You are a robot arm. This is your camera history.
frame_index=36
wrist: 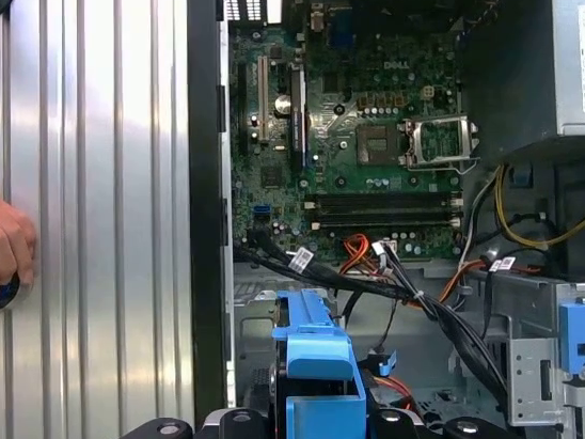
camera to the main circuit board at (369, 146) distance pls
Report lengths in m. Roughly 0.439 m
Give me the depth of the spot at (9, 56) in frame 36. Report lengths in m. Roughly 0.450 m
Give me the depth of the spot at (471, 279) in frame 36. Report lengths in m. Roughly 0.417 m
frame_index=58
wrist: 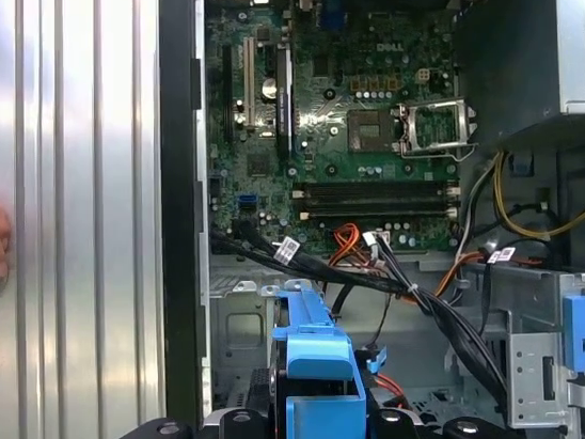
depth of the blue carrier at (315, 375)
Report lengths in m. Roughly 0.116 m
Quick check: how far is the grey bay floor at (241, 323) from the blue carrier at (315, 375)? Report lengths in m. Roughly 0.314 m
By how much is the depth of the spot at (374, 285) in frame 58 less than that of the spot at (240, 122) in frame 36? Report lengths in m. 0.067 m
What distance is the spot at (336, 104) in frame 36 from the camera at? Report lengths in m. Roughly 0.440 m
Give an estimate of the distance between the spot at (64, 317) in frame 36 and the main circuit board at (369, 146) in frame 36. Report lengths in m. Roughly 0.369 m
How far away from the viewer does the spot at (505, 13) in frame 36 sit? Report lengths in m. Roughly 0.369 m
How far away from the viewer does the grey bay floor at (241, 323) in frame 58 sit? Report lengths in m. Roughly 0.419 m
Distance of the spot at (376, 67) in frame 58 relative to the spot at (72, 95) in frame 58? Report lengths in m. Roughly 0.308 m
